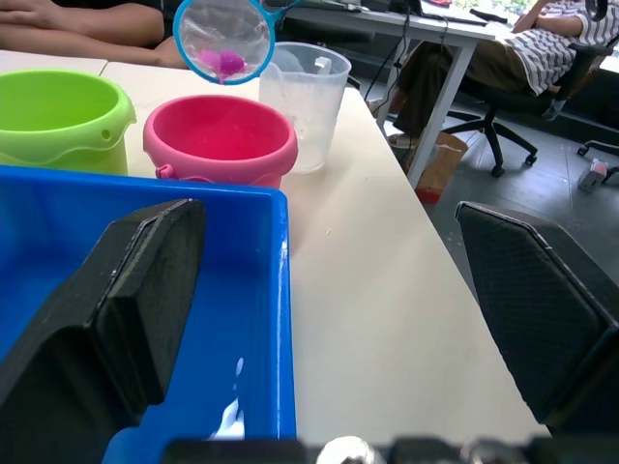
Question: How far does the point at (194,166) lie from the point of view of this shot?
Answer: 0.253 metres

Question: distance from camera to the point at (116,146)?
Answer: 0.282 metres

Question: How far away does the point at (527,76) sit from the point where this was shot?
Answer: 1.411 metres

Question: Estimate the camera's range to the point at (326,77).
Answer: 0.365 metres

